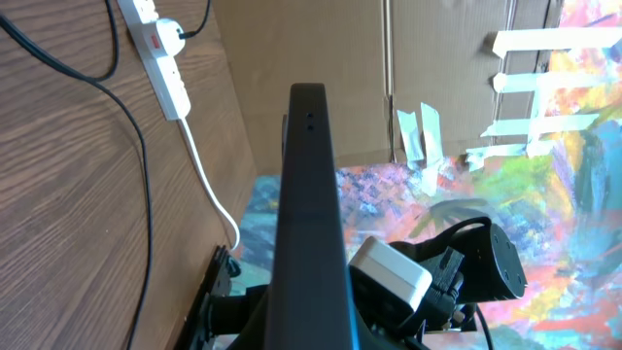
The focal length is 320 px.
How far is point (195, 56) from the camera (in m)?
0.673
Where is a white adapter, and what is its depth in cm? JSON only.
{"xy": [154, 30], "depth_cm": 44.5}
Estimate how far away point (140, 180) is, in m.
0.447
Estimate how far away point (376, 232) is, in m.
1.159
